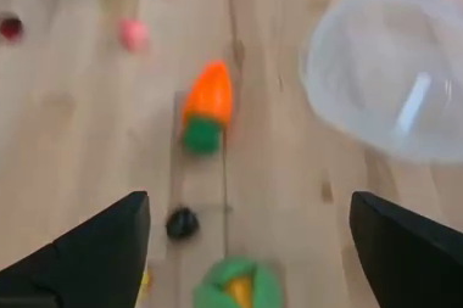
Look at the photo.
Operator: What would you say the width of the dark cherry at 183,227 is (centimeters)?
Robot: 2.4
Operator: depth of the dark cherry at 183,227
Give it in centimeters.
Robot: 28.5
